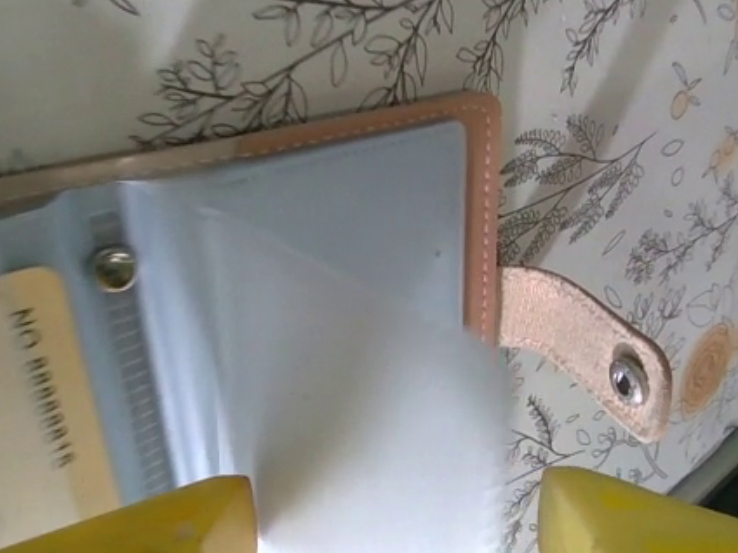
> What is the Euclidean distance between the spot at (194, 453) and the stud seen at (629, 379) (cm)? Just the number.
8.1
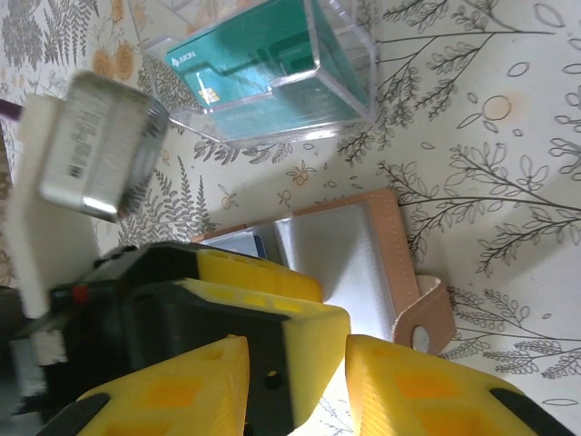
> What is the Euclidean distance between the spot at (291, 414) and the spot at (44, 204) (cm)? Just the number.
9.9
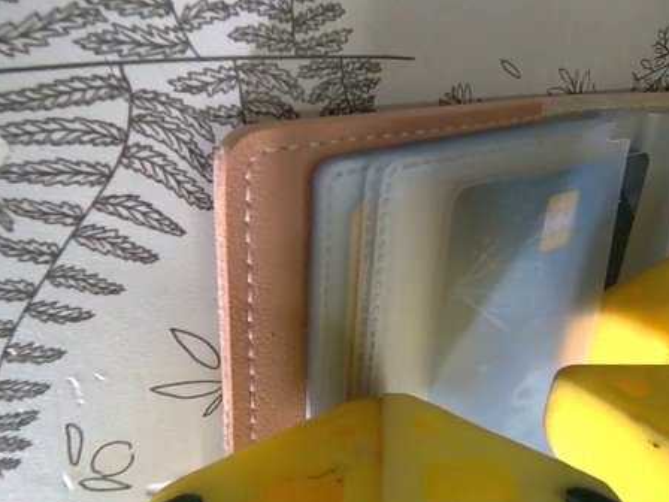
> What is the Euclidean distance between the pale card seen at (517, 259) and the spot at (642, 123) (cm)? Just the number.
4.1
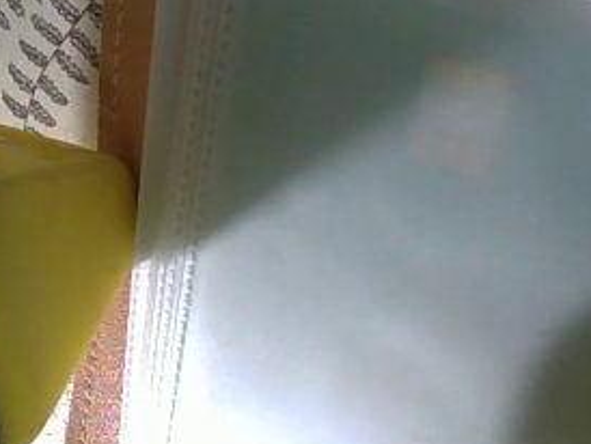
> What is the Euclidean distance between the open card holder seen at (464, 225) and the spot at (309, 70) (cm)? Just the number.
2.5
